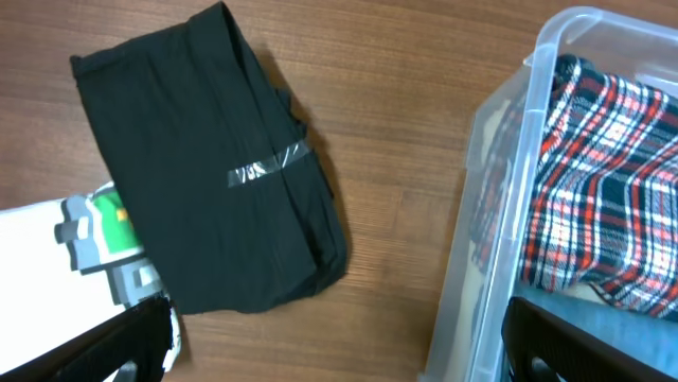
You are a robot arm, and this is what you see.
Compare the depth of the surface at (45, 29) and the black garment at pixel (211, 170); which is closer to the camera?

black garment at pixel (211, 170)

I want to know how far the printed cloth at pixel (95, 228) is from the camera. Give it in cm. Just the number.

29.1

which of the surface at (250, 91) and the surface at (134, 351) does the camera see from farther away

surface at (250, 91)

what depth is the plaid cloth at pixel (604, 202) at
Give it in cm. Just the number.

26.5

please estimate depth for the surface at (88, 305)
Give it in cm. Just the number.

29.1

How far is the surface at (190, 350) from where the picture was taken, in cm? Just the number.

32.2

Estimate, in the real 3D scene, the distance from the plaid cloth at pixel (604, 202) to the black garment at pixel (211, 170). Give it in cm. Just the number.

31.5

